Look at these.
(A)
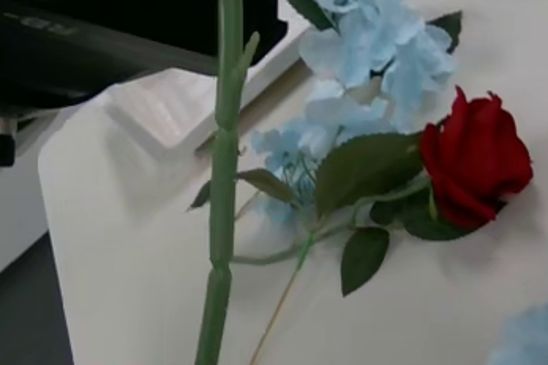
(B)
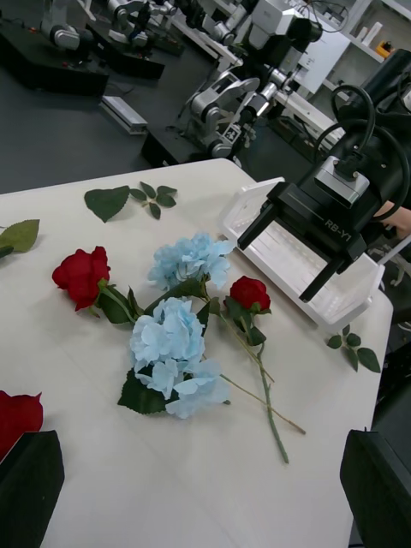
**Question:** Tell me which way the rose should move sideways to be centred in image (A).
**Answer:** Left

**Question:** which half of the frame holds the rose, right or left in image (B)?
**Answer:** Left

